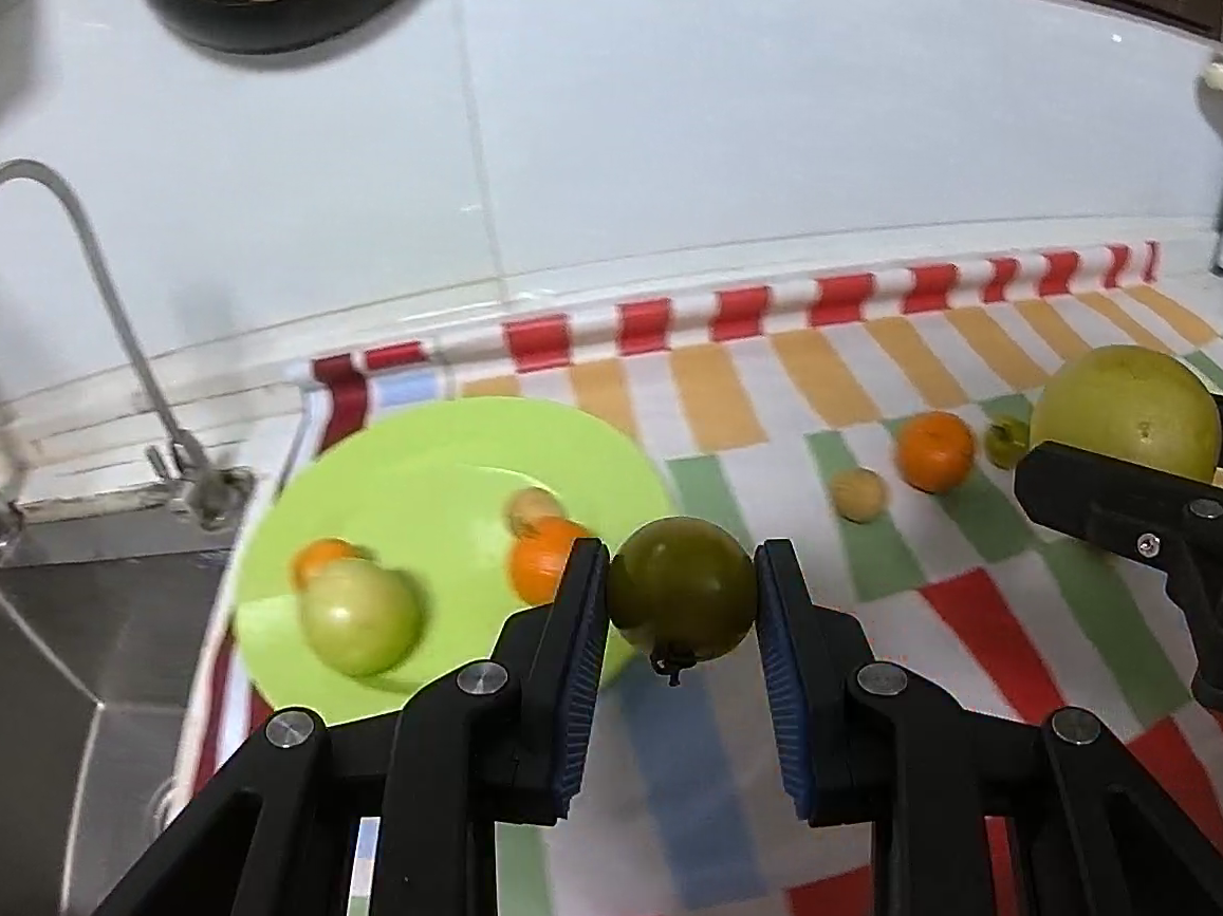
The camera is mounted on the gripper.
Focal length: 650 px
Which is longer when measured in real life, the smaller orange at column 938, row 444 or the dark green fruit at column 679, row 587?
smaller orange
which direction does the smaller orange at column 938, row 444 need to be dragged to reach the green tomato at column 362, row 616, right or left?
left
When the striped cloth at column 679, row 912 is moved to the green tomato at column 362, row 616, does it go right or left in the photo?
left
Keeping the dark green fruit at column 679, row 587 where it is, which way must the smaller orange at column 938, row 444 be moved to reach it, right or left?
left
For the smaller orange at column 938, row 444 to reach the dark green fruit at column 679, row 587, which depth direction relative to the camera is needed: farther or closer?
closer
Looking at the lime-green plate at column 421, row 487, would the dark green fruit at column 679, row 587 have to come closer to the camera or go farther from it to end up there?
farther
